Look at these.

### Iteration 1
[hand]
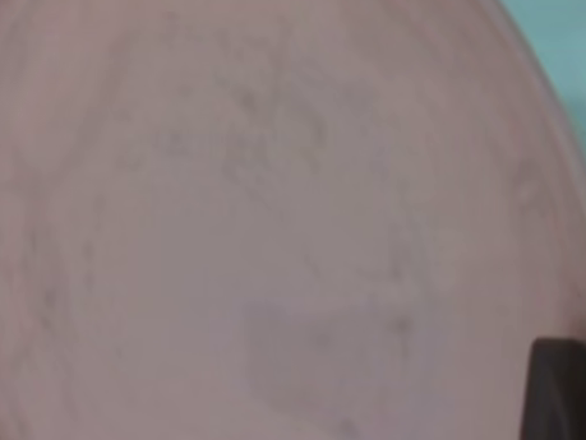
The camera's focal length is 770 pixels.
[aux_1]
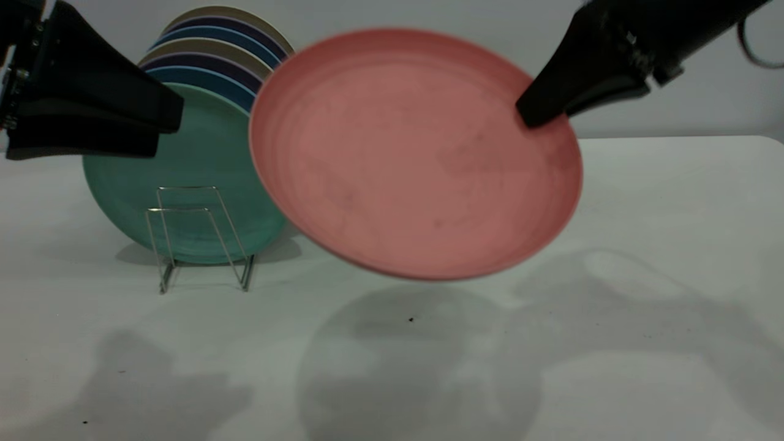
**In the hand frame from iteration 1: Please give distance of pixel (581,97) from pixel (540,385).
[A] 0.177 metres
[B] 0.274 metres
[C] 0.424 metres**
B

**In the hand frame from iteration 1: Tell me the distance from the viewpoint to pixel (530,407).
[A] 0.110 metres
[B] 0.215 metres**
A


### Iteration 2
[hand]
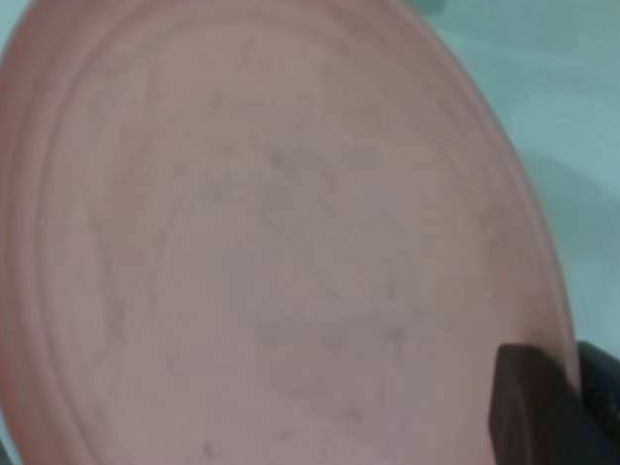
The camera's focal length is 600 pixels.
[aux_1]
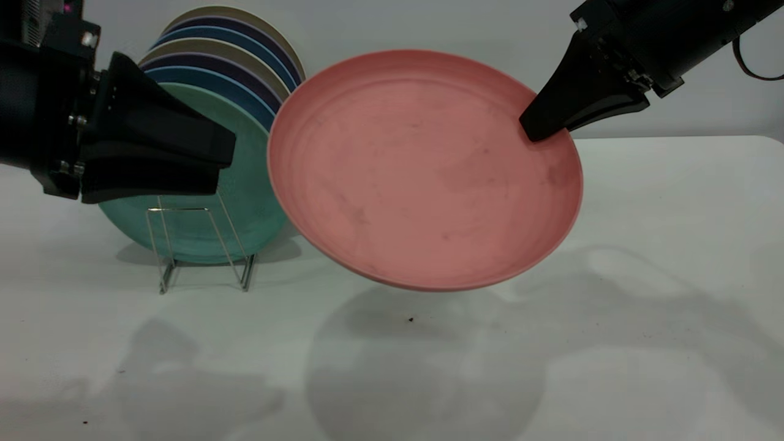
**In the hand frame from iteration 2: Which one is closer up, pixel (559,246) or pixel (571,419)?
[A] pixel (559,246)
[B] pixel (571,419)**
B

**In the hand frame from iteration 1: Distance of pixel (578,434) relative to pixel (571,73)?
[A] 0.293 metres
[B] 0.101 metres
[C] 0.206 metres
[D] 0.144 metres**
A

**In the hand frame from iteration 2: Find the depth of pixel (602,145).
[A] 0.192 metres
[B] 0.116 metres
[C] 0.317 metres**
C

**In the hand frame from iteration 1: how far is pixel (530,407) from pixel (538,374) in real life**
0.005 metres

